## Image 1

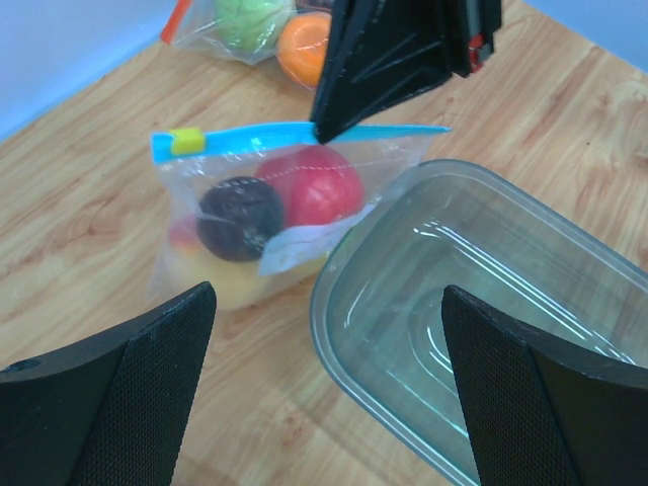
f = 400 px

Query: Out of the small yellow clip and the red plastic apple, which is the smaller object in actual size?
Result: small yellow clip
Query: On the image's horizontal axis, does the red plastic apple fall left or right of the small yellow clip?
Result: right
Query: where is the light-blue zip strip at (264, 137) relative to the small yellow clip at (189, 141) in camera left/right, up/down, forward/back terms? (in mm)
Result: right: 29, up: 9, forward: 27
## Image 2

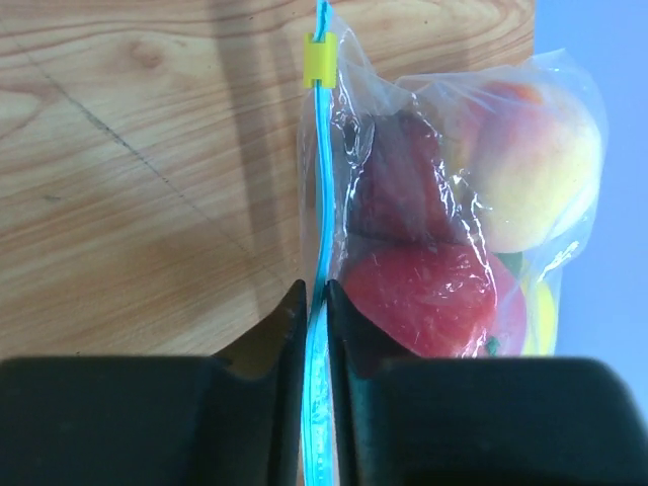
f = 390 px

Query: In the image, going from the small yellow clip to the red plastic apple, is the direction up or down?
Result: down
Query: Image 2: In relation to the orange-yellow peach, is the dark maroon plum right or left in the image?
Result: left
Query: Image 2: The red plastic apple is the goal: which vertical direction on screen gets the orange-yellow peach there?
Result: down
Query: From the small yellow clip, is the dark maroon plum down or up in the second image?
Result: down
